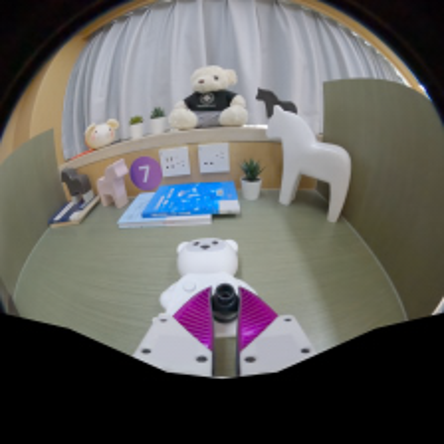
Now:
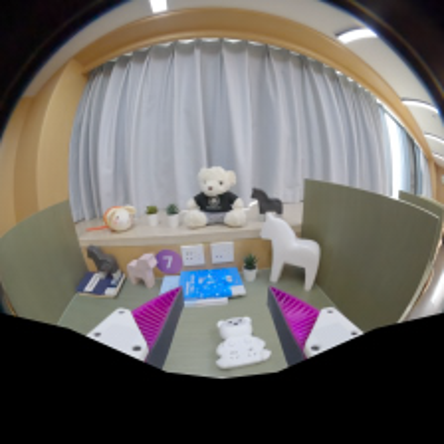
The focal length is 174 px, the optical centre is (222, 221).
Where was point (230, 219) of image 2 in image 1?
[227, 115]
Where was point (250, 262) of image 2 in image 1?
[251, 171]
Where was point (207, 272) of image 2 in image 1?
[192, 186]
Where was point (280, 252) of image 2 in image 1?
[293, 157]
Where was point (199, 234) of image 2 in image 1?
[183, 134]
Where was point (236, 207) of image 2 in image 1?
[235, 103]
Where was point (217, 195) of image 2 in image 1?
[210, 91]
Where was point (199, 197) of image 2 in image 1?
[190, 98]
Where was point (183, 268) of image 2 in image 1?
[162, 181]
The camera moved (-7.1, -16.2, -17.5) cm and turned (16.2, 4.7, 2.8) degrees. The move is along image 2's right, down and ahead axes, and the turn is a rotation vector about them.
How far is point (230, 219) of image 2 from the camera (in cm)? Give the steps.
Same point in image 1: (227, 115)
Lens distortion: too large to triangulate
Estimated depth ≈ 67.7 cm
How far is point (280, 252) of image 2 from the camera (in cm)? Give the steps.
Same point in image 1: (293, 157)
Lens distortion: too large to triangulate
Estimated depth ≈ 58.8 cm
